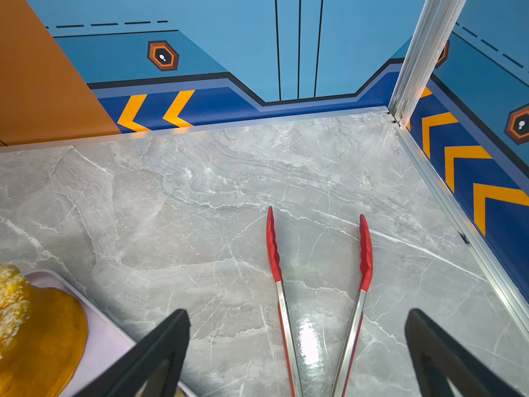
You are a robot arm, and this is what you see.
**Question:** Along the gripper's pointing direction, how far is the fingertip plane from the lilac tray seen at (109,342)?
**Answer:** 7.7 cm.

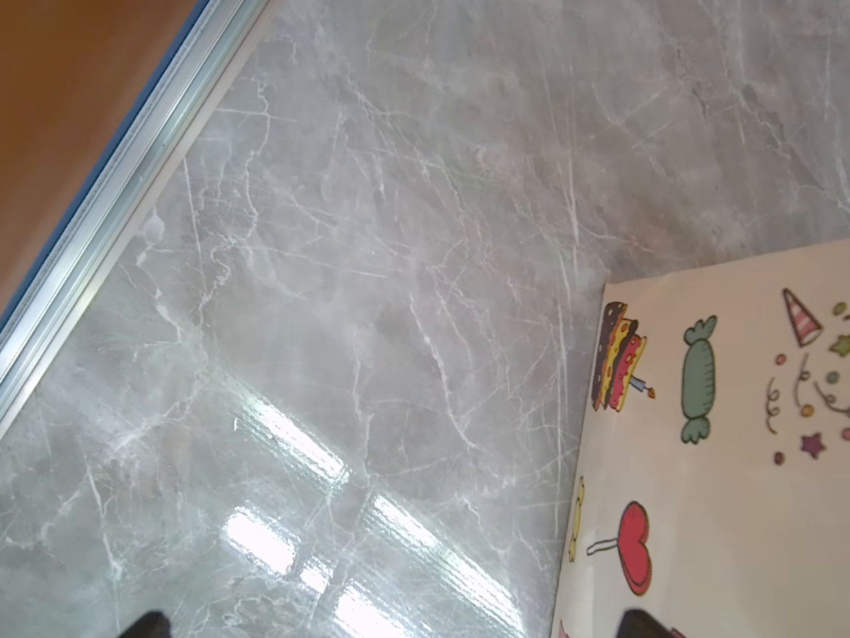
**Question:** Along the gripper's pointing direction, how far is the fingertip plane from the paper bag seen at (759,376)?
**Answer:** 5.9 cm.

